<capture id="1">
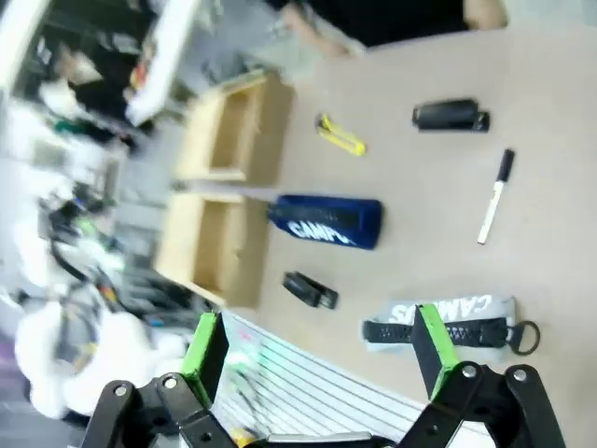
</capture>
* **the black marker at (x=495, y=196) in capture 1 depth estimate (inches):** 16.2
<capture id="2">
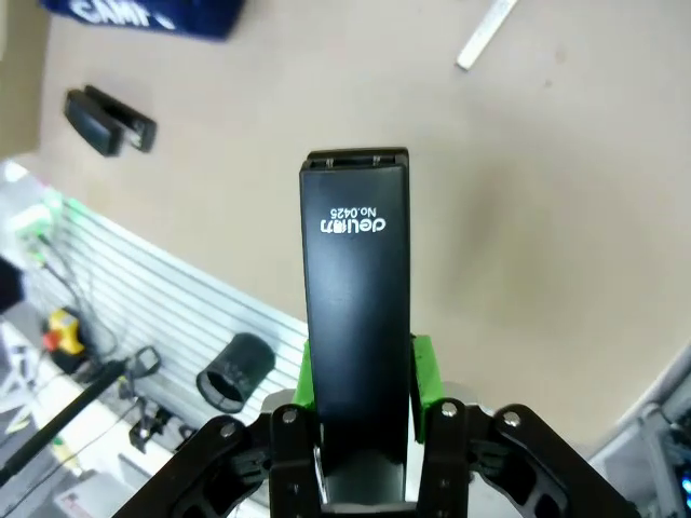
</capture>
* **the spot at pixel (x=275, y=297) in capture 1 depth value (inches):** 28.3
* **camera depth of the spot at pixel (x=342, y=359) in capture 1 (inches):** 22.4
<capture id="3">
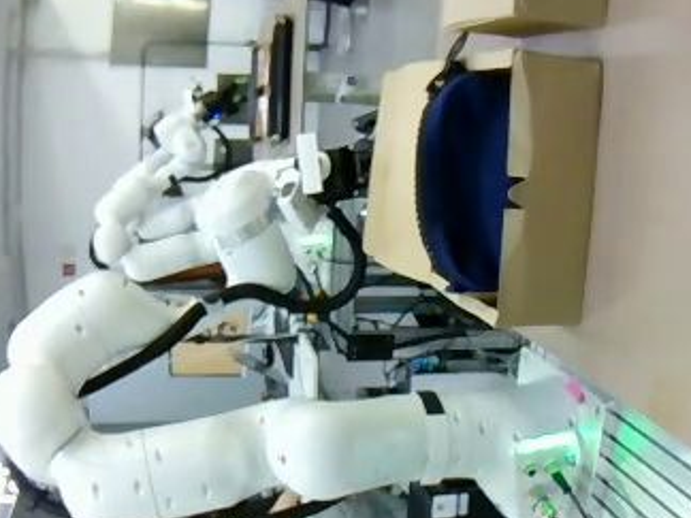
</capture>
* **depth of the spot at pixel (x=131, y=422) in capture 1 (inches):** 3.2
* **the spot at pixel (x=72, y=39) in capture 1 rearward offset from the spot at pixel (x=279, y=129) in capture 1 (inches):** 106.8
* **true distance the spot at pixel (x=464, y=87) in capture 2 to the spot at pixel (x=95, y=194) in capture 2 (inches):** 15.6
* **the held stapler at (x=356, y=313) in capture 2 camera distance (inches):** 4.0
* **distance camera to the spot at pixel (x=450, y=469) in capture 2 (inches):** 3.2
